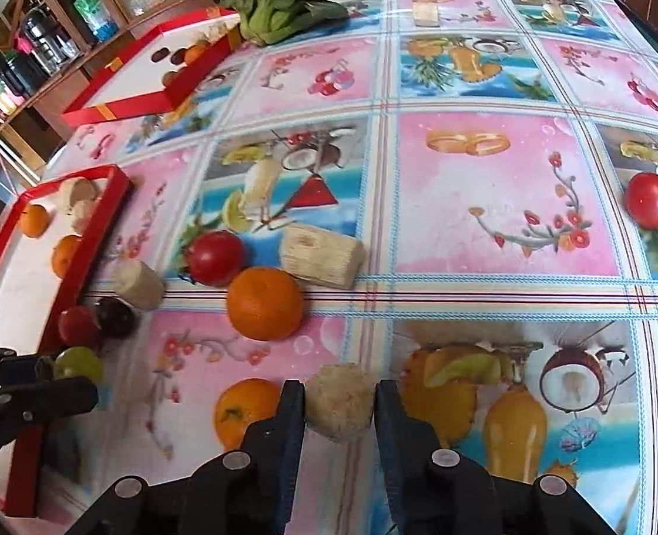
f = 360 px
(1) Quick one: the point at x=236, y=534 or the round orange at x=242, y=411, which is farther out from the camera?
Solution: the round orange at x=242, y=411
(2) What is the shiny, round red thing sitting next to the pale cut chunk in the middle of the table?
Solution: It looks like a small tomato.
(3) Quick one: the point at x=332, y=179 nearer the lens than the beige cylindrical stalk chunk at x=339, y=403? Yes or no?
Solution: no
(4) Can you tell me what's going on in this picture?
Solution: A black two-fingered gripper is holding a pale, rough chunk above a table with a colorful fruit-print cover, where small fruits, more pale chunks and red-rimmed white trays are spread out.
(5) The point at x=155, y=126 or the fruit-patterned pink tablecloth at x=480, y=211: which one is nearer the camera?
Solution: the fruit-patterned pink tablecloth at x=480, y=211
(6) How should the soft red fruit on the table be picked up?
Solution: Grip it gently around its sides with light pressure so the skin doesn't split or bruise.
